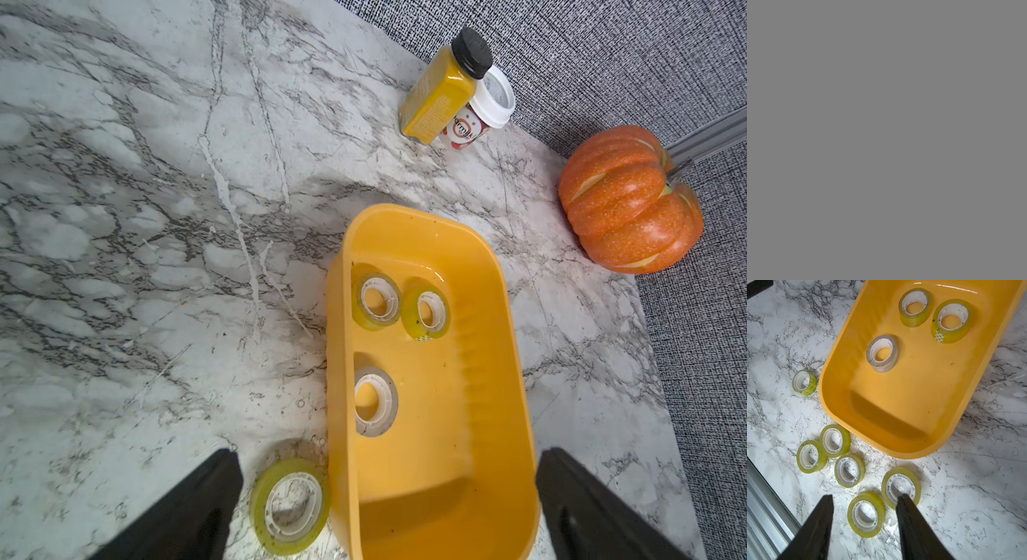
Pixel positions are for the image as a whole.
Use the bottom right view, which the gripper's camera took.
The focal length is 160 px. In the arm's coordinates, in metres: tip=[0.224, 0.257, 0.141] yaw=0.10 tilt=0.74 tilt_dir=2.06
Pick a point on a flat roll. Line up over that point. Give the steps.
Flat roll: at (866, 514)
Where the gripper would land: (895, 477)
Gap right in the picture ≈ -0.045 m
Gap up in the picture ≈ -0.050 m
Picture right, in the arm's axes = (cos(yaw), sin(yaw)) = (cos(0.10), sin(0.10)) = (0.995, 0.100)
Picture up, in the arm's axes = (-sin(yaw), cos(yaw)) = (-0.100, 0.995)
Move = gap right · picture right + gap up · picture up = -0.045 · (0.995, 0.100) + (-0.050) · (-0.100, 0.995) = (-0.040, -0.054) m
Goal = tip + move = (0.224, 0.257) + (-0.040, -0.054) = (0.184, 0.203) m
Distance to move = √((-0.040)² + (-0.054)²) = 0.067 m
Lined up to begin with (within 0.02 m)? 0.067 ≥ 0.02, so no
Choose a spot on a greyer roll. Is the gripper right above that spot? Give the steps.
Greyer roll: at (882, 353)
Where the gripper would land: (895, 477)
Gap right in the picture ≈ -0.016 m
Gap up in the picture ≈ 0.173 m
Picture right, in the arm's axes = (cos(yaw), sin(yaw)) = (cos(0.10), sin(0.10)) = (0.995, 0.100)
Picture up, in the arm's axes = (-sin(yaw), cos(yaw)) = (-0.100, 0.995)
Move = gap right · picture right + gap up · picture up = -0.016 · (0.995, 0.100) + 0.173 · (-0.100, 0.995) = (-0.033, 0.171) m
Goal = tip + move = (0.224, 0.257) + (-0.033, 0.171) = (0.191, 0.428) m
Distance to move = √((-0.033)² + 0.171²) = 0.174 m
Lined up (within 0.02 m)? 0.174 ≥ 0.02, so no
